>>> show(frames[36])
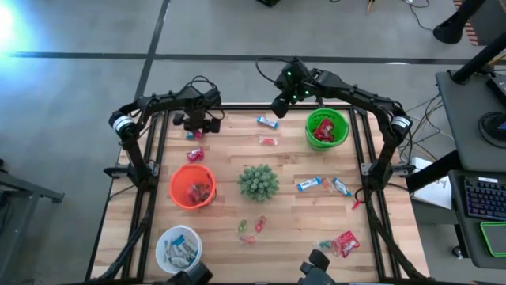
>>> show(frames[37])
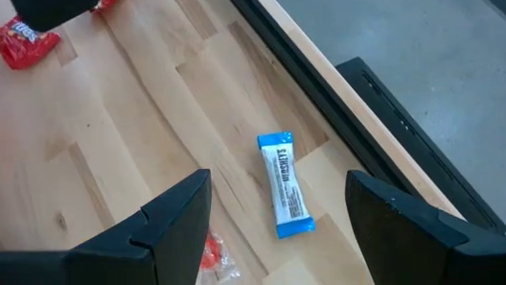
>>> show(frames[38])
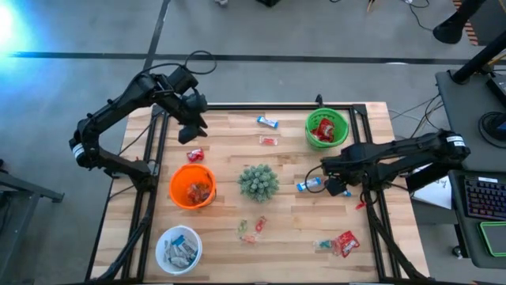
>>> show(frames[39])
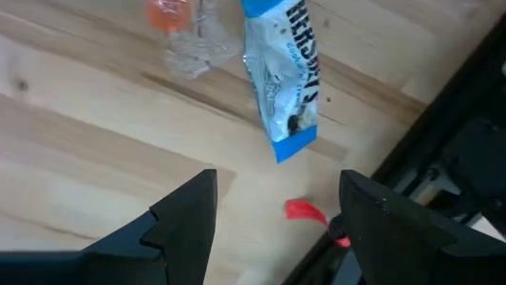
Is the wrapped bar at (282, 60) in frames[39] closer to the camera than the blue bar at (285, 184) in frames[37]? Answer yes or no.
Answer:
Yes
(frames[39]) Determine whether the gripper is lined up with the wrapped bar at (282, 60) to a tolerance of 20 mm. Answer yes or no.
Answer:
No
